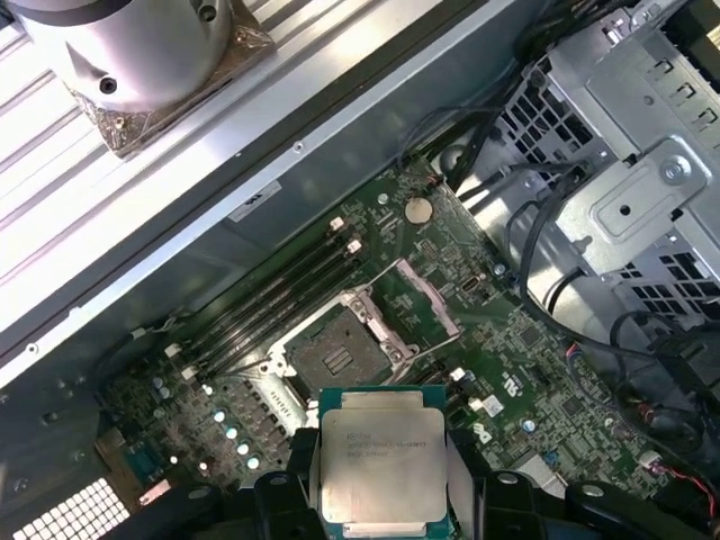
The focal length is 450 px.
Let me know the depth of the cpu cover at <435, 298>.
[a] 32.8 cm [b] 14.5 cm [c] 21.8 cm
[a] 32.8 cm

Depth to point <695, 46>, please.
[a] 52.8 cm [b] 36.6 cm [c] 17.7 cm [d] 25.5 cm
[d] 25.5 cm

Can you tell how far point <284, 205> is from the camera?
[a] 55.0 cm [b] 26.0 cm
[b] 26.0 cm

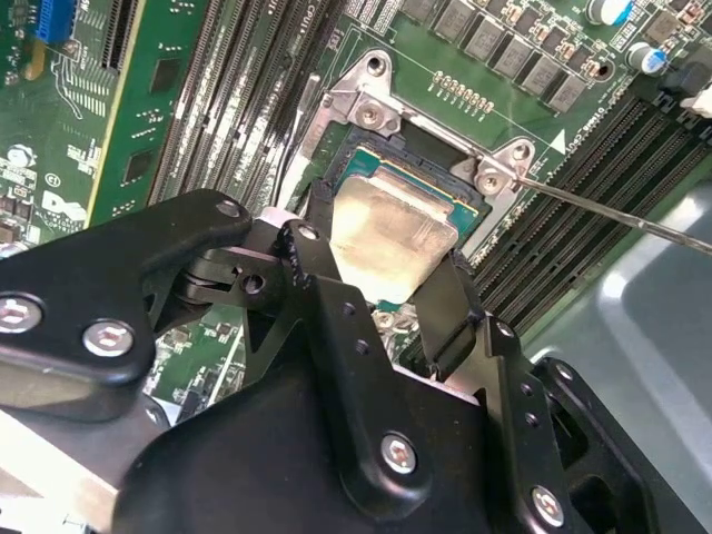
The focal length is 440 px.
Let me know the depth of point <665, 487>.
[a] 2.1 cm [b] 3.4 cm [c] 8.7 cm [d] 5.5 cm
[c] 8.7 cm

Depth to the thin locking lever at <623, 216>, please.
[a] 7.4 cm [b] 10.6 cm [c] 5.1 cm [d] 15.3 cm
[b] 10.6 cm

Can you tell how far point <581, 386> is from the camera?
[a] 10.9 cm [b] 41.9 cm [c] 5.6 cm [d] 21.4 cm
[a] 10.9 cm

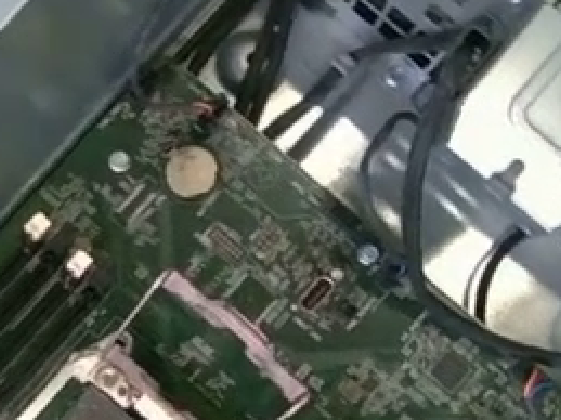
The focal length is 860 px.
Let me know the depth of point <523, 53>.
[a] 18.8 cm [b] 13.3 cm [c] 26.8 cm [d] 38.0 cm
[c] 26.8 cm

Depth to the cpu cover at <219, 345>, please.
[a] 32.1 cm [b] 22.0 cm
[a] 32.1 cm

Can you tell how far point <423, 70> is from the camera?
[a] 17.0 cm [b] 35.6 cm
[b] 35.6 cm

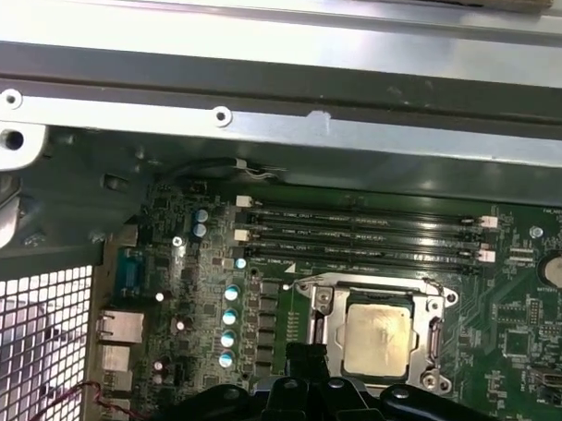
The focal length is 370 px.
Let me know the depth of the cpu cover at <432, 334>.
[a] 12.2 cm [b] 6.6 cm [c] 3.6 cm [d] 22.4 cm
[d] 22.4 cm

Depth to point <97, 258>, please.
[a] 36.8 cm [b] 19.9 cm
[b] 19.9 cm

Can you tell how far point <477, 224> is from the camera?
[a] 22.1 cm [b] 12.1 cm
[a] 22.1 cm

